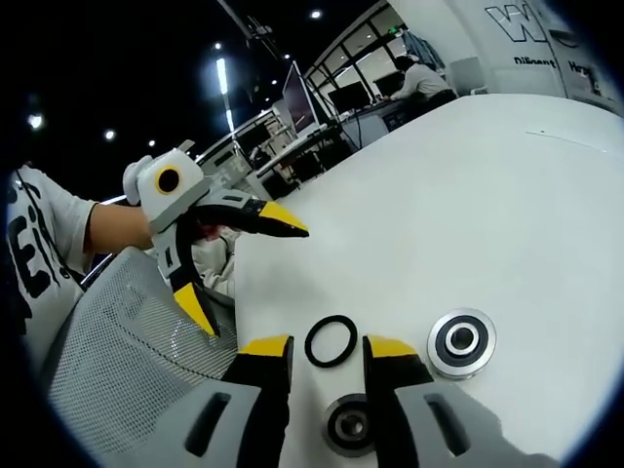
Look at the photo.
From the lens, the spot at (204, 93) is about 244.8 centimeters away.
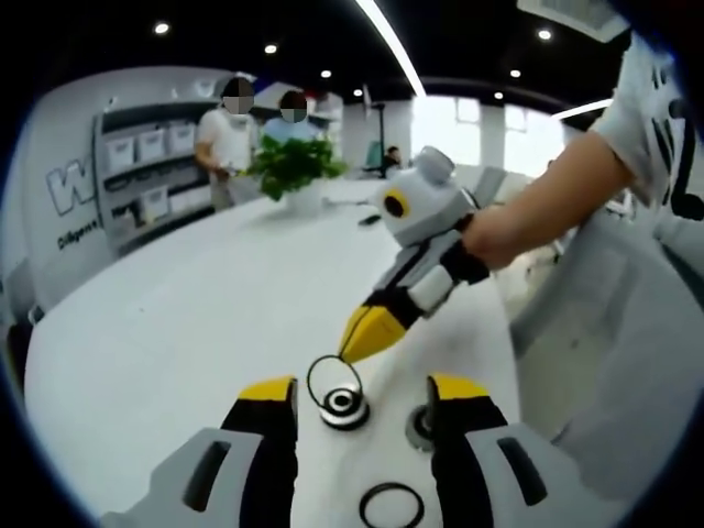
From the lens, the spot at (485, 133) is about 388.2 centimeters away.
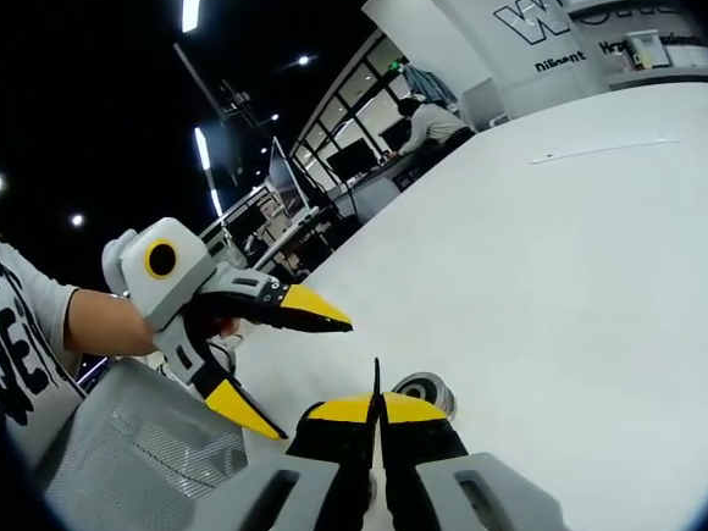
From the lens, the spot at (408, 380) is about 15.1 centimeters away.
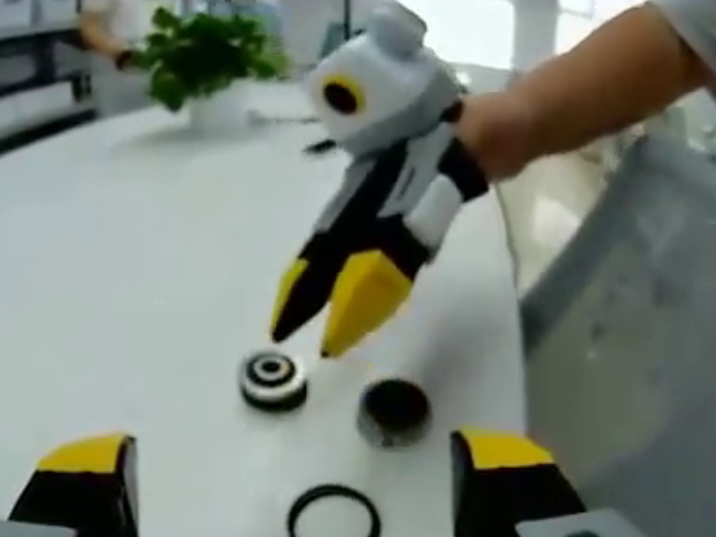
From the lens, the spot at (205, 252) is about 38.1 centimeters away.
